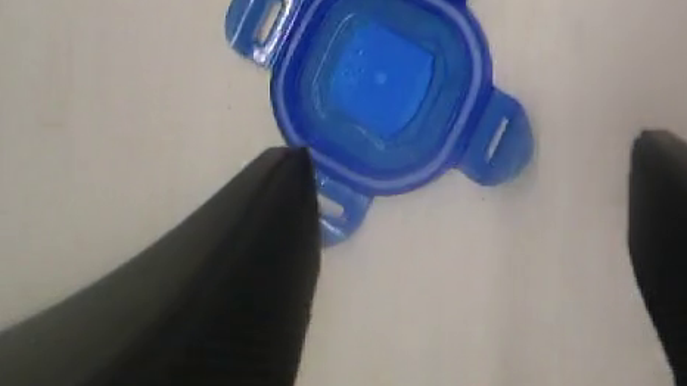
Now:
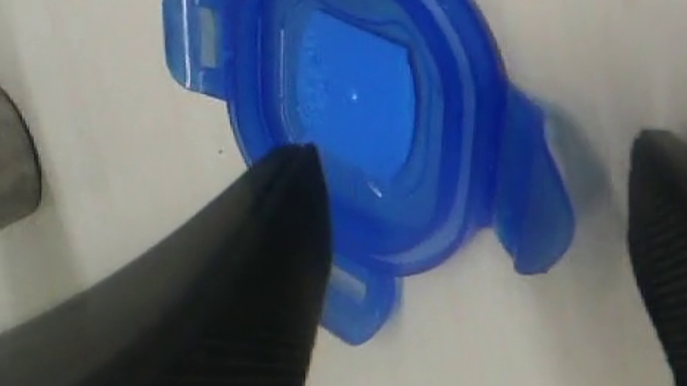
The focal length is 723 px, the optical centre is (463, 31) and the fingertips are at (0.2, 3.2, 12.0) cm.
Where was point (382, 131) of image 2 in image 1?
[395, 104]
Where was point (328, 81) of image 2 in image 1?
[362, 67]
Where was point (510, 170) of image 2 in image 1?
[485, 133]
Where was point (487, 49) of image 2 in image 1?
[488, 65]
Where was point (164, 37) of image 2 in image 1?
[227, 12]
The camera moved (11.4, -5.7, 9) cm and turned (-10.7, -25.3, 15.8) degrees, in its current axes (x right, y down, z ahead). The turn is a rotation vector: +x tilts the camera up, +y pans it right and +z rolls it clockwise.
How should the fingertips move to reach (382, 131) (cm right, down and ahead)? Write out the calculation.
Match in image 1: (395, 104)
Lens distortion: small
Corrected for the turn = (395, 104) rotated by (10.7, 25.3, -15.8) degrees = (726, -61)
Parallax in x = 726 - 382 = 344 px
Pixels from centre = 726 - 463 = 263 px
Depth = (focal length * move right - pixels from centre * move ahead) / parallax = (723 * 11.4 - 263 * 9) / 344 = (8242.2 - 2367) / 344 = 5875.2 / 344 = 17.1 cm
Right of the camera = (x - centre x) * depth / focal length = (382 - 463) * 17.1 / 723 = -1.9 cm
Down from the camera = (y - centre y) * depth / focal length = (131 - 31) * 17.1 / 723 = 2.4 cm
From the fingertips = (right, down, depth) - fingertips = (-1.9, 2.4, 17.1) - (0.2, 3.2, 12.0) = (-2.1, -0.8, 5.1) cm
Between the fingers? no
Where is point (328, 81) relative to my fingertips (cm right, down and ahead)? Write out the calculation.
Match in image 1: (362, 67)
Lens distortion: small
Corrected for the turn = (362, 67) rotated by (10.7, 25.3, -15.8) degrees = (681, -89)
Parallax in x = 681 - 328 = 353 px
Pixels from centre = 681 - 463 = 218 px
Depth = (focal length * move right - pixels from centre * move ahead) / parallax = (723 * 11.4 - 218 * 9) / 353 = (8242.2 - 1962) / 353 = 6280.2 / 353 = 17.8 cm
Right of the camera = (x - centre x) * depth / focal length = (328 - 463) * 17.8 / 723 = -3.3 cm
Down from the camera = (y - centre y) * depth / focal length = (81 - 31) * 17.8 / 723 = 1.2 cm
From the fingertips = (right, down, depth) - fingertips = (-3.3, 1.2, 17.8) - (0.2, 3.2, 12.0) = (-3.5, -2.0, 5.8) cm
Between the fingers? no
